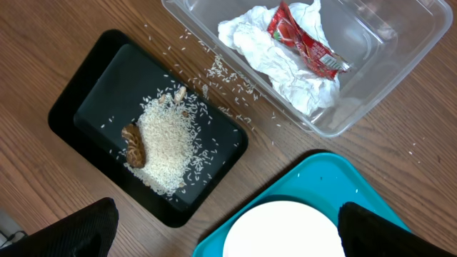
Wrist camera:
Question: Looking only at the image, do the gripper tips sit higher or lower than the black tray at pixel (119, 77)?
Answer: The gripper tips are lower in the image.

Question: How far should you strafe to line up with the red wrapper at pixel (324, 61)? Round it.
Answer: My estimate is 12 centimeters right.

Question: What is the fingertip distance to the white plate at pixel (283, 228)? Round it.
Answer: Something like 30 centimeters.

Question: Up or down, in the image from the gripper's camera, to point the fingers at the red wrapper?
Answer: Looks like up.

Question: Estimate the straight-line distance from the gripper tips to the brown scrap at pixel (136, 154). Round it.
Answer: That's about 30 centimeters.

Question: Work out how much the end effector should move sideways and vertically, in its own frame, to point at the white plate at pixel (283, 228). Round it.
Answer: It's 8 centimeters right and 23 centimeters down in the gripper's frame.

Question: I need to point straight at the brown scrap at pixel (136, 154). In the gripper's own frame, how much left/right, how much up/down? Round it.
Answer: The alignment correction needed for the brown scrap at pixel (136, 154) in the end effector's frame is 15 centimeters left and 12 centimeters down.

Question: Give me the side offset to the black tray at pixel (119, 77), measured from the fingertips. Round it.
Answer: Best guess: 18 centimeters left.

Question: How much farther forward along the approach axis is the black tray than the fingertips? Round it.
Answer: The black tray: 30 centimeters.

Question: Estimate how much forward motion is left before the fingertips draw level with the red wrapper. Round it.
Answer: It's 24 centimeters.

